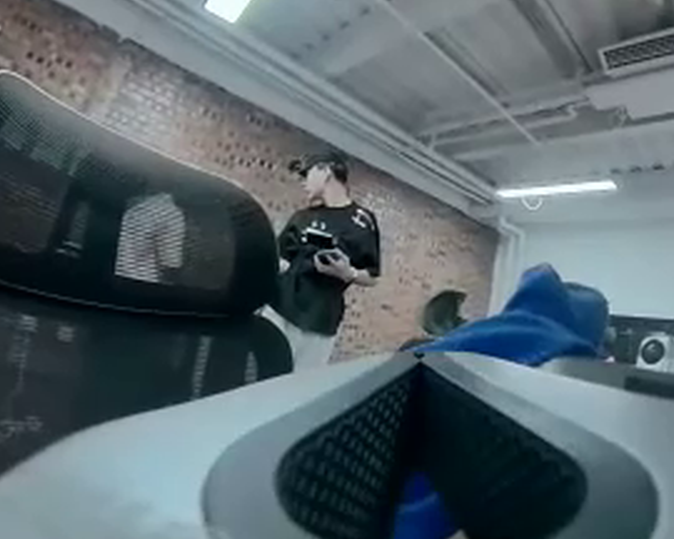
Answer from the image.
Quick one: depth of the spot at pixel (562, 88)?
About 82.8 inches.

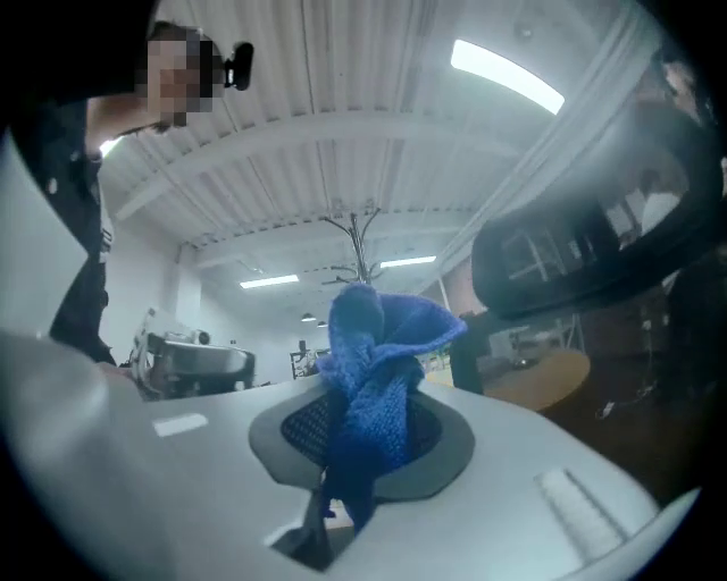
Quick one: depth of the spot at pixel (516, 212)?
About 7.3 inches.

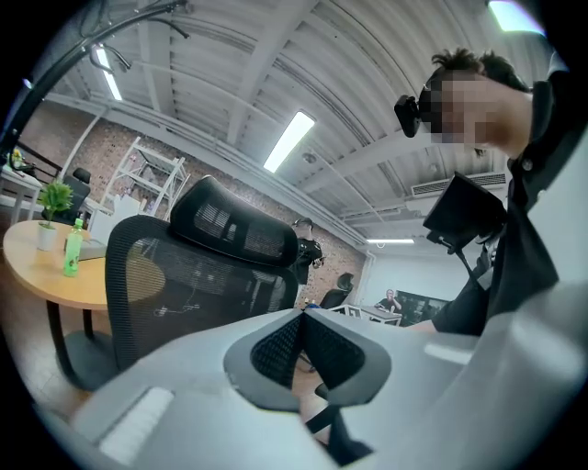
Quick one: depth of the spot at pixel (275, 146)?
About 58.9 inches.

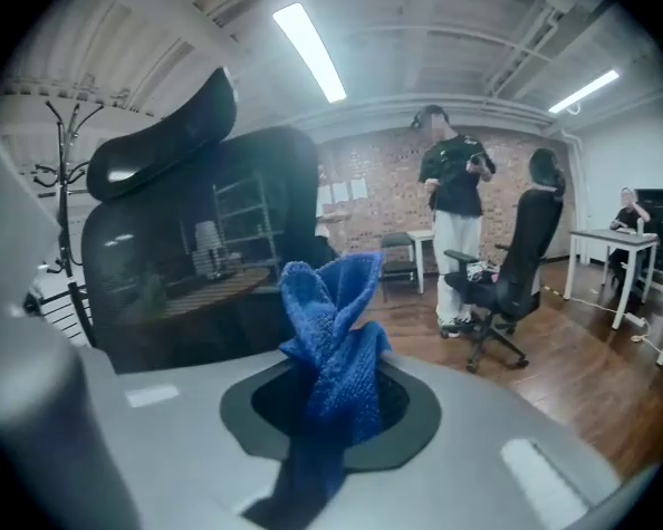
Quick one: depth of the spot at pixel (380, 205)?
About 90.4 inches.

